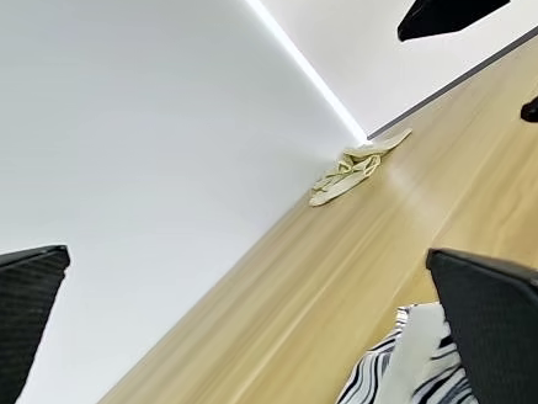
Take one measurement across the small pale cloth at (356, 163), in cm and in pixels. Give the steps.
Real size ≈ 24.8 cm
Edge pixels: (312, 193), (408, 129)
Size in pixels = √((408 - 312)² + (193 - 129)²) = 115 px
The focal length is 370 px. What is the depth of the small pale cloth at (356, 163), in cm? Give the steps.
Distance = focal length · real size / size in pixels = 370 · 24.8 / 115 = 79.8 cm
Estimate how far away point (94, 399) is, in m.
0.68
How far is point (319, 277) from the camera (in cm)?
47.9
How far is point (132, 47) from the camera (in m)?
0.85
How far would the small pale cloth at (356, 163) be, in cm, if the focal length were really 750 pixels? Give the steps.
Distance = focal length · real size / size in pixels = 750 · 24.8 / 115 = 161.7 cm
